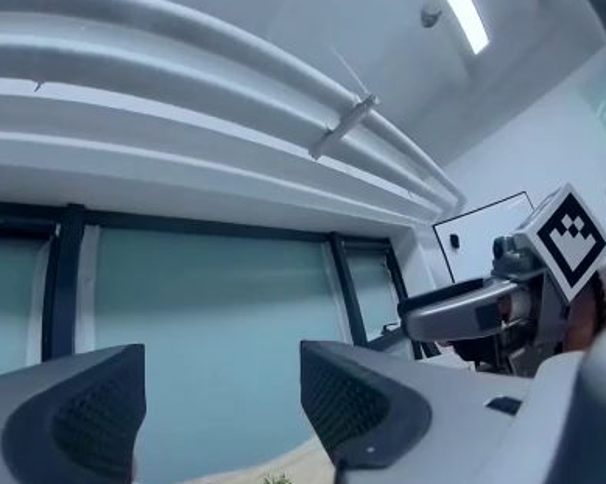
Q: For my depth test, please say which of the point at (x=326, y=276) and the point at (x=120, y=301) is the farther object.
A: point at (x=326, y=276)
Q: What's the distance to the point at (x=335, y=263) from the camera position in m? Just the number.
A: 1.74
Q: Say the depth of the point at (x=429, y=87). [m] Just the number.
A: 2.64
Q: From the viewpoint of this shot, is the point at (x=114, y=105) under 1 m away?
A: yes
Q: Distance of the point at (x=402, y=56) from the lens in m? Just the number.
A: 2.13
